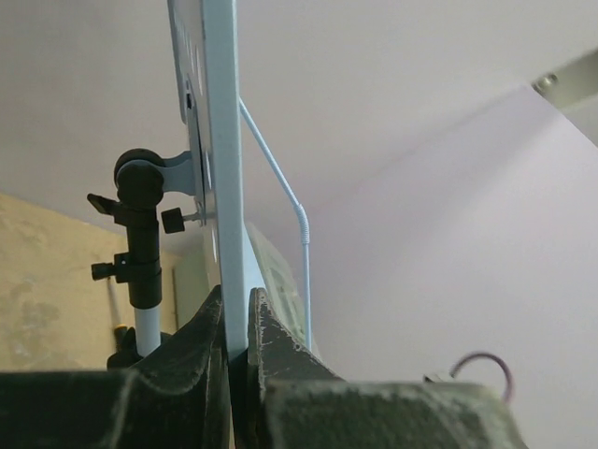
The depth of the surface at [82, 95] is 491 mm.
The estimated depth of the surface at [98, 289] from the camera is 631 mm.
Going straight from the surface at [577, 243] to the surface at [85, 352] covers 934 mm.
